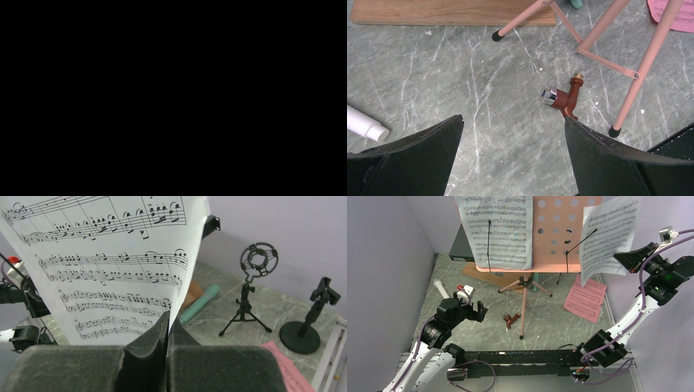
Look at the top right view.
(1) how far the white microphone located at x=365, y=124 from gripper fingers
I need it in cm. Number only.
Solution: 30
